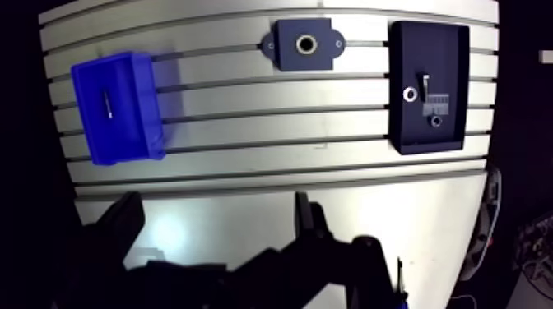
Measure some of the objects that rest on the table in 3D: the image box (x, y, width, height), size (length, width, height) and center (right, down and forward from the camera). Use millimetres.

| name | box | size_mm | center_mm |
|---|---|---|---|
| black tray | [389, 21, 81, 133] | [207, 143, 32] | [245, -107, 448] |
| blue plastic bin | [72, 53, 93, 112] | [164, 110, 75] | [-228, -69, 423] |

